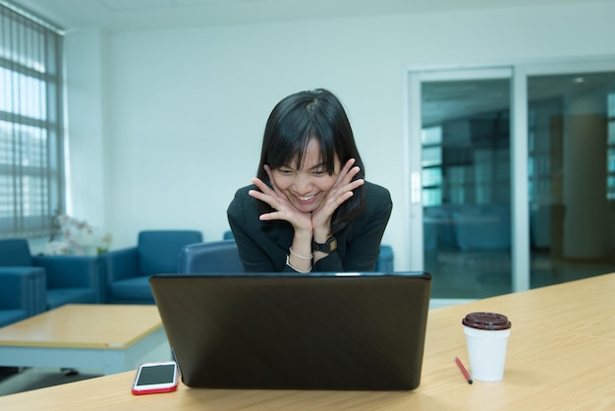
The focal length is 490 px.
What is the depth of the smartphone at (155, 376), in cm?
87.6
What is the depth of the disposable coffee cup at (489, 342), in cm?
84.9
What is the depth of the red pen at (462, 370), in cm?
90.9
